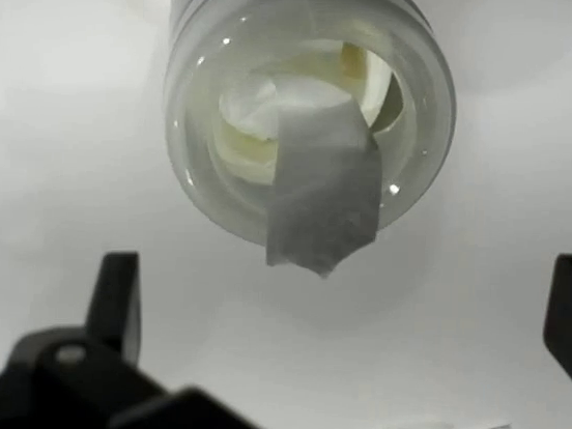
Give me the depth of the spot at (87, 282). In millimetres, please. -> Its depth is about 578mm.
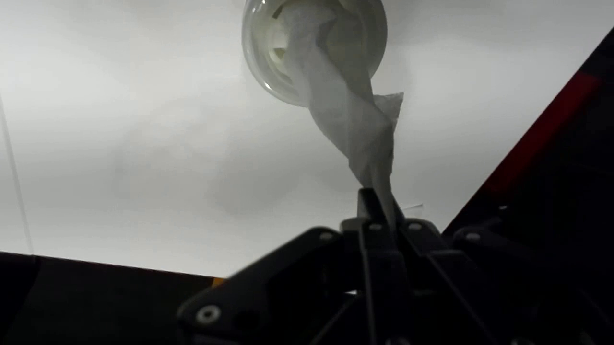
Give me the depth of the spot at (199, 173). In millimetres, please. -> Its depth is about 604mm.
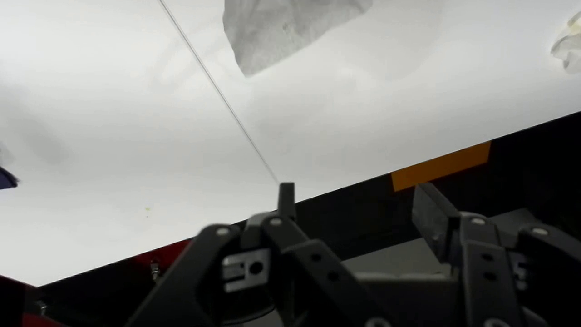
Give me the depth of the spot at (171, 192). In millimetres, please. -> Its depth is about 738mm.
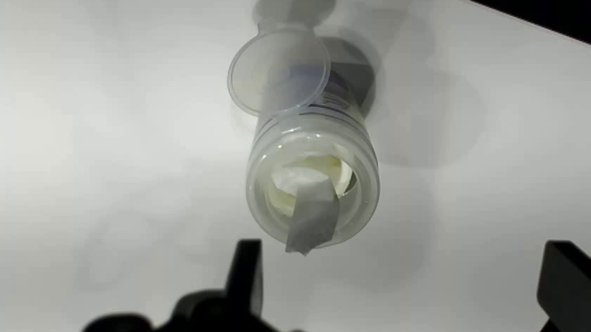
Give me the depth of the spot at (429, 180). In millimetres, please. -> Its depth is about 651mm.
